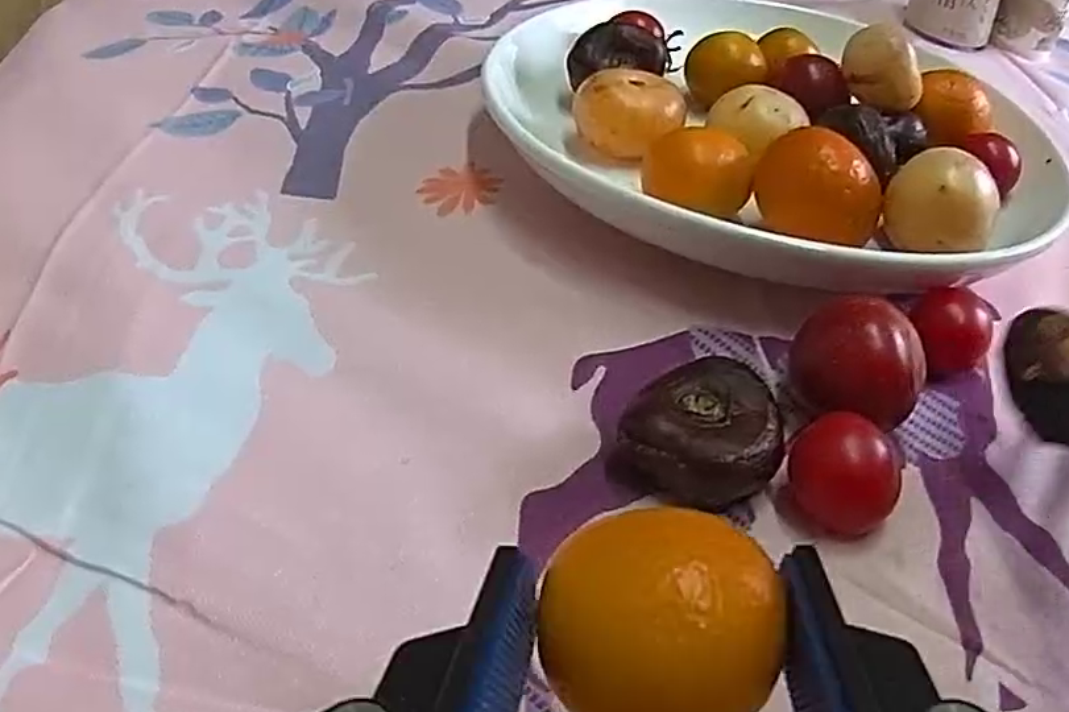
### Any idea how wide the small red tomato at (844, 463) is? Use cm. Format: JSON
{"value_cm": 3.1}

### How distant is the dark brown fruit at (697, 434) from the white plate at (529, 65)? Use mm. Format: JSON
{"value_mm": 217}

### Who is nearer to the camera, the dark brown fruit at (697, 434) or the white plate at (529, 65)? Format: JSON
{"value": "dark brown fruit"}

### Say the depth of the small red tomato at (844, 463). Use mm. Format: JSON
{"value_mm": 198}

